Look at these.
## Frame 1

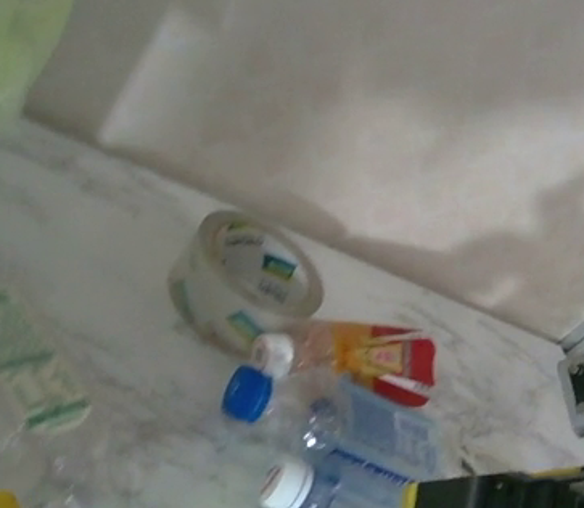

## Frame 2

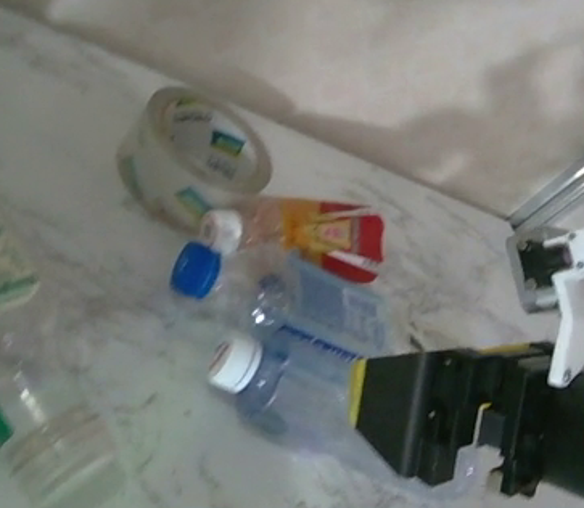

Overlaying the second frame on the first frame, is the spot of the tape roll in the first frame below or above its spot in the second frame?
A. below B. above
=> A
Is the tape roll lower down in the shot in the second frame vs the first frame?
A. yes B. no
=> B
